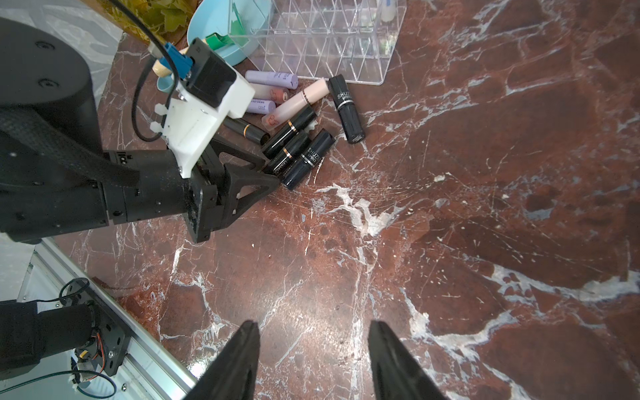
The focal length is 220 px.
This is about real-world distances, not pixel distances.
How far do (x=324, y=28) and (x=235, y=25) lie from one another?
0.152 meters

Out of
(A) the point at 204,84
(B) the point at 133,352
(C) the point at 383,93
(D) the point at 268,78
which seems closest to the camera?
(A) the point at 204,84

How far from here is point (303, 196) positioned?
27.3 cm

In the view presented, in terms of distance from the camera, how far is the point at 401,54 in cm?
25.0

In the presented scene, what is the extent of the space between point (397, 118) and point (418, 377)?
22.8 cm

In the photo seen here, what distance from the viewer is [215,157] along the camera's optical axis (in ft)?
0.696

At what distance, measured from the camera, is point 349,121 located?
244 mm

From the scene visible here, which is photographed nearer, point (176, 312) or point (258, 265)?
point (258, 265)

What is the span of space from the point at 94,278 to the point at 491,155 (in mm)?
637

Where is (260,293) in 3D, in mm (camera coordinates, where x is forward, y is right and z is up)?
(277, -63, -106)

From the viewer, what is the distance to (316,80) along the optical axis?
0.949 ft

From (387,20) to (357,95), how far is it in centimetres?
8.4

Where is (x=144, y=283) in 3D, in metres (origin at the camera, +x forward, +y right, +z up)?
(0.365, -0.272, -0.124)

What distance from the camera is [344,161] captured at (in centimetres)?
25.9

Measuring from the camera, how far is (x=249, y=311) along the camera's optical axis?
0.916ft

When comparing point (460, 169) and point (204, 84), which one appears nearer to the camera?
point (204, 84)

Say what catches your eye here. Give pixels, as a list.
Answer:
- clear organizer (321, 41)

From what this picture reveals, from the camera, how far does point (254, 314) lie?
0.906 feet
